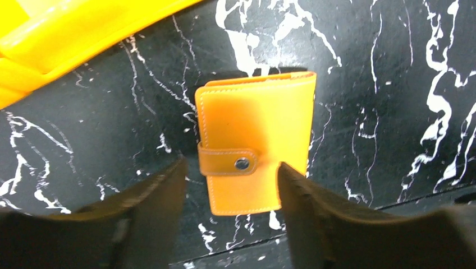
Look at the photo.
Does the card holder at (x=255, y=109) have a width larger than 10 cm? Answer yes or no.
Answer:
No
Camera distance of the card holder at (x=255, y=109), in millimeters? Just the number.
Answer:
149
